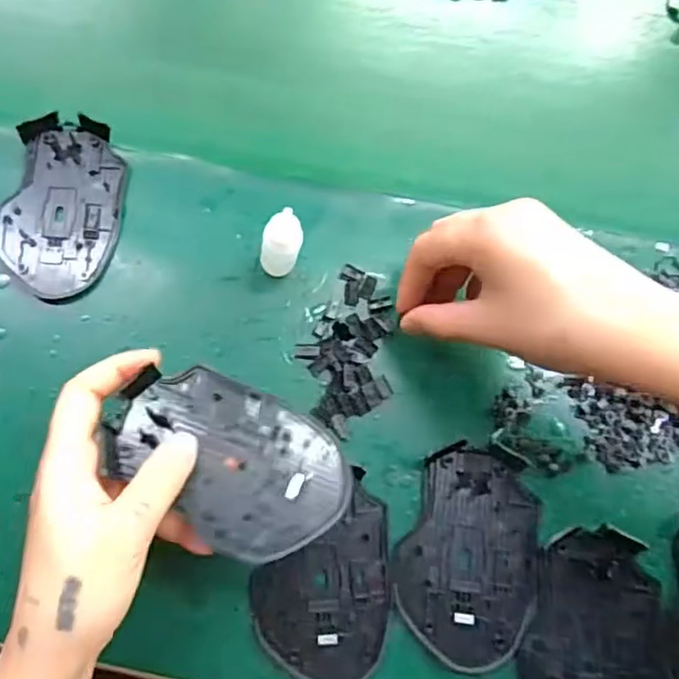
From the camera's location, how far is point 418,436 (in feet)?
1.236

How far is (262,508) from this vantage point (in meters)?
0.296

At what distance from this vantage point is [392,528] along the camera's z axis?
363 millimetres

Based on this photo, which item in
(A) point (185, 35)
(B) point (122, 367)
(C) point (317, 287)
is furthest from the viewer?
(A) point (185, 35)

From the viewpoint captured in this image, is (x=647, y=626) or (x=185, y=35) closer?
(x=647, y=626)

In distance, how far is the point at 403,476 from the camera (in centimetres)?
37.1

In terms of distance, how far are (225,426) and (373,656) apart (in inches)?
5.95

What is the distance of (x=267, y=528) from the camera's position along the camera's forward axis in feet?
0.961

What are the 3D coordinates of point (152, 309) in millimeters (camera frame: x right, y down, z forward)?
(-115, -19, 369)

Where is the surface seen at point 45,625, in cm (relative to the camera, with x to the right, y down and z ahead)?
(-12.1, 11.7, 24.7)

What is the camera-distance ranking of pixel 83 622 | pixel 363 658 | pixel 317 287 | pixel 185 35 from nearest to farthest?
1. pixel 83 622
2. pixel 363 658
3. pixel 317 287
4. pixel 185 35

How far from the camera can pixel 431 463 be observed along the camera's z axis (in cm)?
37.5

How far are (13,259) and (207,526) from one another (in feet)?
0.670

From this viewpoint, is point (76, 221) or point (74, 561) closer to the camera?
point (74, 561)

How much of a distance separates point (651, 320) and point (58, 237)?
0.316 meters

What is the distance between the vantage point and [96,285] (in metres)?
0.365

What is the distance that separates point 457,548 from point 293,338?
14.9 centimetres

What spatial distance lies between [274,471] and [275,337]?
0.101 m

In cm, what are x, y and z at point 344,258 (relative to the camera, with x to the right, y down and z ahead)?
(0.2, -5.1, 39.0)

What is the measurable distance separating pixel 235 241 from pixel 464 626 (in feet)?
0.836

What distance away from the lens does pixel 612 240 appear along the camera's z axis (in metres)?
0.422

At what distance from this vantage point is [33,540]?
0.852ft

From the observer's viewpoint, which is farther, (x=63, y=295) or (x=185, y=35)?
(x=185, y=35)
